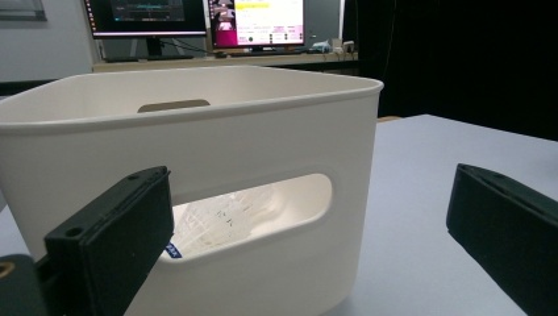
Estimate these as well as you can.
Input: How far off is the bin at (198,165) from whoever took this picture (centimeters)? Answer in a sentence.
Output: From where the picture was taken, the bin at (198,165) is about 11.1 centimeters away.
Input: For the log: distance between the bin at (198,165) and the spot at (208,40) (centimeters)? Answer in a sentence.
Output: As the crow flies, the bin at (198,165) to the spot at (208,40) is 180.4 centimeters.
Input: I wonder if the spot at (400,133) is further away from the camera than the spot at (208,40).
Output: No.
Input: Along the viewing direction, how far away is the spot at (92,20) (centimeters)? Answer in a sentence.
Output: Looking through the camera, the spot at (92,20) is about 140.9 centimeters away.
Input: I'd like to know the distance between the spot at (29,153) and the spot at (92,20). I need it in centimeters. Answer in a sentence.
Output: In the real scene, the spot at (29,153) and the spot at (92,20) are separated by 171.1 centimeters, point to point.
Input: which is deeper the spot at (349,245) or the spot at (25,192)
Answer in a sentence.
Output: As for the spot at (349,245) and the spot at (25,192), the farther away is the spot at (349,245).
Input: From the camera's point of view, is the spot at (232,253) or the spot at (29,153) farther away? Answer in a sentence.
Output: Looking at the spot at (29,153) and the spot at (232,253), the one further back is the spot at (232,253).
